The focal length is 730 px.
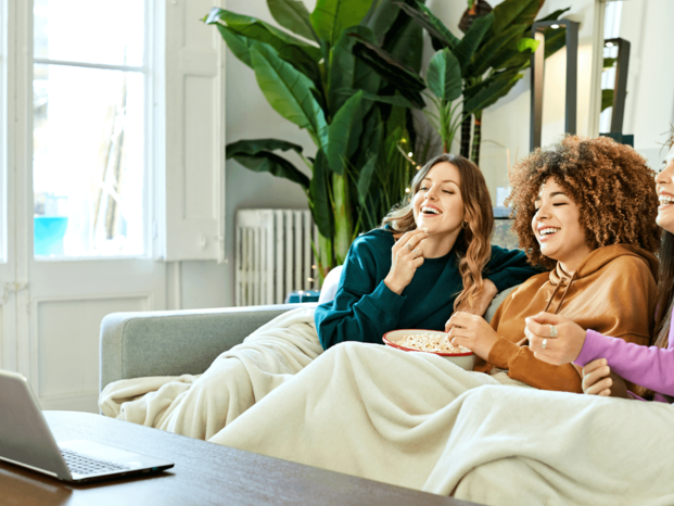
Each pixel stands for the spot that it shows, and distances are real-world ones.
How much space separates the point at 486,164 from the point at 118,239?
200cm

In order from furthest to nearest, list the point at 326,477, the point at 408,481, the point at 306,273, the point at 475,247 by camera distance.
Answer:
the point at 306,273
the point at 475,247
the point at 408,481
the point at 326,477

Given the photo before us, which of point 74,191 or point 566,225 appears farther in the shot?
point 74,191

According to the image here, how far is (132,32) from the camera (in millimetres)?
3866

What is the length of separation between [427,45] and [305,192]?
113cm

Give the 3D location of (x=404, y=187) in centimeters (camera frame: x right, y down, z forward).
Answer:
(36, -35, 391)

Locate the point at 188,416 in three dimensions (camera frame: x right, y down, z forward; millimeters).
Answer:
(-352, 387, 1736)

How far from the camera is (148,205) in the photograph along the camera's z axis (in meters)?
3.91

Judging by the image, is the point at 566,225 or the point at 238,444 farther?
the point at 566,225

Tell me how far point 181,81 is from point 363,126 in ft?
3.20

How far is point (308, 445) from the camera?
1.38 metres

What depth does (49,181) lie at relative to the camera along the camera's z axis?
3.68 metres

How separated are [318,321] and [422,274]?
1.14 feet

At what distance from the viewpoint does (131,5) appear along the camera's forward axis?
3.86 metres

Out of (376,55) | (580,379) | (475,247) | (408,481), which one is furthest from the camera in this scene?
(376,55)

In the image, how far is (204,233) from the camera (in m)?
3.93

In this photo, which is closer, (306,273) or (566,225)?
(566,225)

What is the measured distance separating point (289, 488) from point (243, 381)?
2.68 ft

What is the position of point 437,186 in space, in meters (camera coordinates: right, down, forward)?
(0.30, -0.20, 2.17)

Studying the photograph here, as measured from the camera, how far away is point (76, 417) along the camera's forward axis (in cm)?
147

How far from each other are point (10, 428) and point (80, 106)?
298cm

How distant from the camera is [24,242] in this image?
3557 millimetres

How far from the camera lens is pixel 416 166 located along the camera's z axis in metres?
3.86
